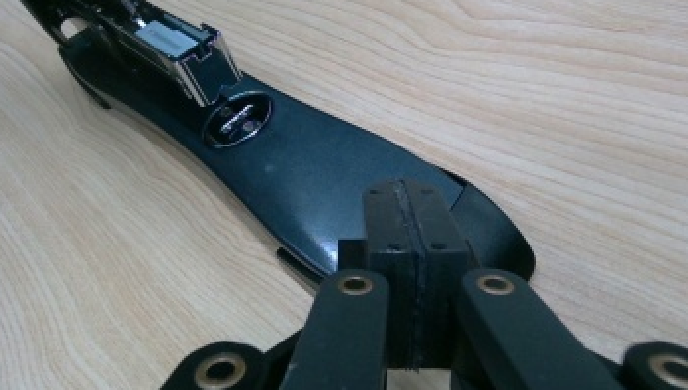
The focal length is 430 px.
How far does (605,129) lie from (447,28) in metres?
0.082

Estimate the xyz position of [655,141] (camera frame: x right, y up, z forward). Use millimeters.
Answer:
(99, 17, 131)

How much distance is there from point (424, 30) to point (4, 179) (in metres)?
0.196

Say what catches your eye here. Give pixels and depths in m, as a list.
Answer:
- metal magazine [174,48]: 0.137 m

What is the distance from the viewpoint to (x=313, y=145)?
143mm

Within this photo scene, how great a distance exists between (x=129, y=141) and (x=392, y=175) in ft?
0.422

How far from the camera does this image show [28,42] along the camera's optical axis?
0.269m

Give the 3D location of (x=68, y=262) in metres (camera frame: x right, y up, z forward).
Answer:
(-0.098, -0.024, 0.157)

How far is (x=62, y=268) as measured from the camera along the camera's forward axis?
0.156 metres

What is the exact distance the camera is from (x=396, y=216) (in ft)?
0.273

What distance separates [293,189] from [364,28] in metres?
0.104

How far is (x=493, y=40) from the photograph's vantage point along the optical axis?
0.175 meters

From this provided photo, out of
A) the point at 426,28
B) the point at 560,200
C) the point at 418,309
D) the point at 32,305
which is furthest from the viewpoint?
the point at 426,28

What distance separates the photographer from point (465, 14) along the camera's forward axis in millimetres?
190

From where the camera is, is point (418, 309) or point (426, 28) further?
point (426, 28)

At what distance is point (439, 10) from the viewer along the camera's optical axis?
19.6cm

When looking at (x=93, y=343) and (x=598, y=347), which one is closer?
(x=598, y=347)

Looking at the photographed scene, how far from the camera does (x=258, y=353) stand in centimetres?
5.9
